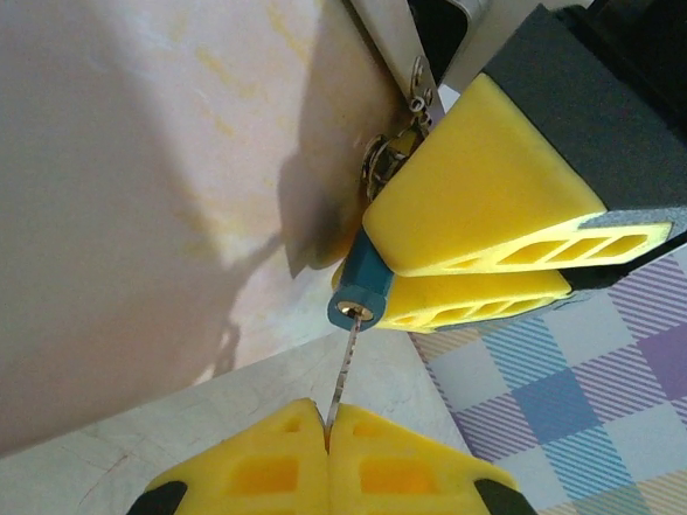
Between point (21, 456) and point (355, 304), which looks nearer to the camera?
point (355, 304)

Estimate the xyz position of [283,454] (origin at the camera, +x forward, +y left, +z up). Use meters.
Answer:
(0.071, 0.009, -0.031)

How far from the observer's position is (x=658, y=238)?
0.319ft

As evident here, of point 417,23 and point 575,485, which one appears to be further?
point 575,485

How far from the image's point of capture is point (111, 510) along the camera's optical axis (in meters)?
0.175

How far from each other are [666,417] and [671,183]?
67.0 cm

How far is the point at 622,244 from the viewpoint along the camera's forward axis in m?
0.096

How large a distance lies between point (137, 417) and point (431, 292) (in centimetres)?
16.7

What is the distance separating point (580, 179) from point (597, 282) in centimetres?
4.2

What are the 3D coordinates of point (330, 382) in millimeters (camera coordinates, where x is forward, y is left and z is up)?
(380, 11, -104)

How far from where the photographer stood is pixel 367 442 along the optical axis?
75 millimetres

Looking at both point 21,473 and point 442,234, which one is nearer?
point 442,234

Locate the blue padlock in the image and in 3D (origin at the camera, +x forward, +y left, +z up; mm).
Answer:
(359,294), at (96, -3, -8)

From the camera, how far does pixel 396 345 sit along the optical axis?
57.3 cm

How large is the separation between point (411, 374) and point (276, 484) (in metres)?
0.519

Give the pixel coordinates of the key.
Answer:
(345, 374)

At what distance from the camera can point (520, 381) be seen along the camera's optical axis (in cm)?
66.9

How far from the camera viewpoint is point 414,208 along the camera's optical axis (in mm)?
94

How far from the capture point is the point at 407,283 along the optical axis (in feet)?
0.342
